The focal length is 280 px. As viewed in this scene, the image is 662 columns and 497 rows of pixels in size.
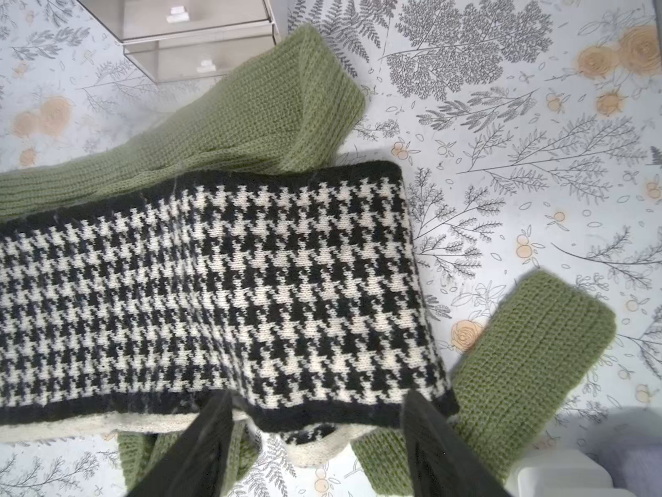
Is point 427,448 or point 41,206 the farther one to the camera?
point 41,206

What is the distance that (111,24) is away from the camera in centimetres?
23.8

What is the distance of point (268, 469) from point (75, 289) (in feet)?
0.837

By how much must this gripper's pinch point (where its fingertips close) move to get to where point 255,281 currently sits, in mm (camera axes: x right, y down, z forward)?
(-59, -25, 132)

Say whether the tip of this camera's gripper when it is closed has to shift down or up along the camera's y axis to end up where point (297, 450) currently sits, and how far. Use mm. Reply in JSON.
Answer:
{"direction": "down", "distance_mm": 109}

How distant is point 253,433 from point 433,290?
0.212 metres

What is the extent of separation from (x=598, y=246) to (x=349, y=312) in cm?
23.0

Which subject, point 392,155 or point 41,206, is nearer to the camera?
point 392,155

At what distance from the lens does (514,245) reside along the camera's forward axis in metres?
0.264

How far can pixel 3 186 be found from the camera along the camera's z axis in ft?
1.007

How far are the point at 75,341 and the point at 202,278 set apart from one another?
0.556 ft

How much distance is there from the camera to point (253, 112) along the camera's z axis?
0.286m

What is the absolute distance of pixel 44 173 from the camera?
303 millimetres

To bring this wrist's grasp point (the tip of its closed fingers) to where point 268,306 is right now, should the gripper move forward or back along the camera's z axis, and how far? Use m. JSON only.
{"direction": "forward", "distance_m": 0.131}

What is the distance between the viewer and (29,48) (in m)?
0.323

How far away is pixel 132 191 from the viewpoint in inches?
10.71

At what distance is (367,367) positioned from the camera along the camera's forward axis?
22.2cm

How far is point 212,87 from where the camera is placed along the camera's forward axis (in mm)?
298

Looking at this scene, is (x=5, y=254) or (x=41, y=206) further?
(x=41, y=206)

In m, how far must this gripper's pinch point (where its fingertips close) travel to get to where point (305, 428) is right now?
0.153

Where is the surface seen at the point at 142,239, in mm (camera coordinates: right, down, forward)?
(-185, -8, 264)

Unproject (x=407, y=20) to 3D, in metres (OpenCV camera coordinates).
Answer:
(0.077, -0.217, 0.288)

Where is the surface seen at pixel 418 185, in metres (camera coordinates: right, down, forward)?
(0.084, -0.057, 0.274)

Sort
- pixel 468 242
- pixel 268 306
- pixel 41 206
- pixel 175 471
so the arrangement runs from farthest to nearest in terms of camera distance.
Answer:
pixel 41 206, pixel 468 242, pixel 268 306, pixel 175 471

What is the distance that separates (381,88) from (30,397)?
460mm

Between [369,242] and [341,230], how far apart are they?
2.6cm

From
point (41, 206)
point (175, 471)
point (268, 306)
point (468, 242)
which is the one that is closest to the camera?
point (175, 471)
